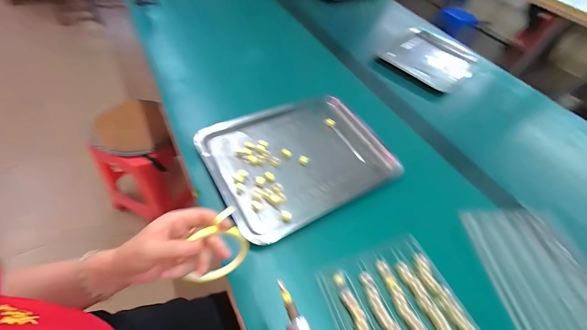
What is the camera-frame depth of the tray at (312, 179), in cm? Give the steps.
Opposite edges: (221, 198), (364, 122)
Real size parallel to the image plane ≈ 36.0 cm
Apparent size = √((364 - 221)² + (198 - 122)²) = 162 px
Focal length ≈ 250 px
Depth = focal length · real size / apparent size = 250 · 36.0 / 162 = 55.6 cm
